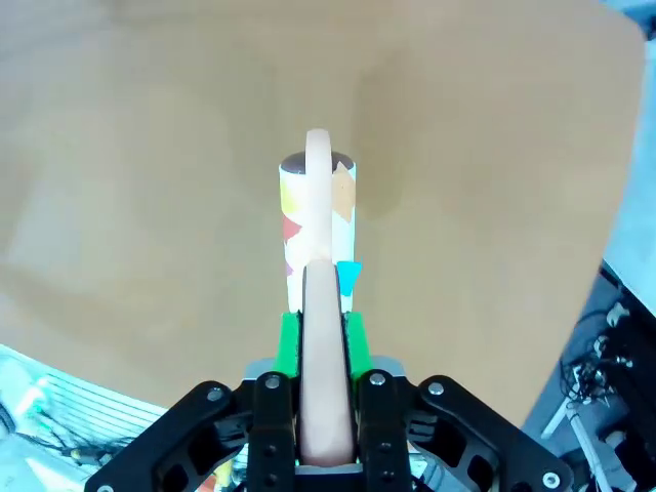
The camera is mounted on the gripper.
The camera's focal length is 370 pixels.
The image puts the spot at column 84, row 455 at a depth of 67.1 centimetres.
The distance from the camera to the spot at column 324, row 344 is 13.1 centimetres.
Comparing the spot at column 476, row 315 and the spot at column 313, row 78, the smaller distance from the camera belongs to the spot at column 313, row 78.
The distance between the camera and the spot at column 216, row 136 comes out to 33.1 centimetres.
